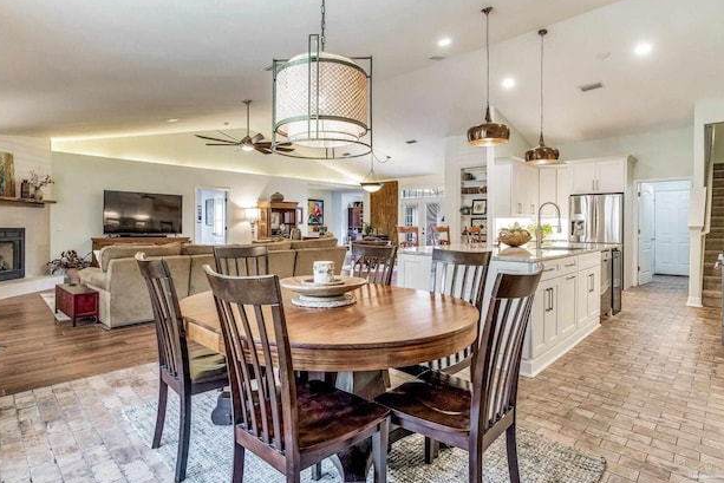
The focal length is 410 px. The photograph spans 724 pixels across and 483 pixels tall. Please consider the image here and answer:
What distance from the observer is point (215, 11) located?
9.66ft

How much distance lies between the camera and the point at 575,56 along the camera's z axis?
5.29m

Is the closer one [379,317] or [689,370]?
[379,317]

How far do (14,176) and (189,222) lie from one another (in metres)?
3.18

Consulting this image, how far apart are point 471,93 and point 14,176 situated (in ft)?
25.1

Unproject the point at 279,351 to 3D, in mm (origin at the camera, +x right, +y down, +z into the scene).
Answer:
(-250, 332, 1252)

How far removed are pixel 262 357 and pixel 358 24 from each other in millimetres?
3171

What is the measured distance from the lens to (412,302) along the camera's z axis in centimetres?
202

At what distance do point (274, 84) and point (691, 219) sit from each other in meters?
6.55

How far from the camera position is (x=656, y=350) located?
3.85m

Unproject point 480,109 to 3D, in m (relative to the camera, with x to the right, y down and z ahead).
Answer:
(2.05, -2.30, 7.10)

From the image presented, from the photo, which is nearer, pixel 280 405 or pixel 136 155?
pixel 280 405

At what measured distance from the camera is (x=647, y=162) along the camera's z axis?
7.22m

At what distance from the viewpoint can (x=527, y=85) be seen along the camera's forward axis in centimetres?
621

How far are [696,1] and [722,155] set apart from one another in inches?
179

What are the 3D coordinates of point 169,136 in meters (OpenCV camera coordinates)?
(-4.23, -2.31, 9.07)

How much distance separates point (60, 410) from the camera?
2605mm

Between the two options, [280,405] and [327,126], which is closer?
[280,405]

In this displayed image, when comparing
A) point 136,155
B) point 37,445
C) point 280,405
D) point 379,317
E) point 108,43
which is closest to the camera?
point 280,405

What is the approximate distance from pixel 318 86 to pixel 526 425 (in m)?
2.19

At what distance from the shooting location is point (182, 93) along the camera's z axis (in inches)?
199

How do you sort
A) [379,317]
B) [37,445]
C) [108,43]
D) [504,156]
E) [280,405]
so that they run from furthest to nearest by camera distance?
1. [504,156]
2. [108,43]
3. [37,445]
4. [379,317]
5. [280,405]

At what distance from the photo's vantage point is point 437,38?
4.46 m
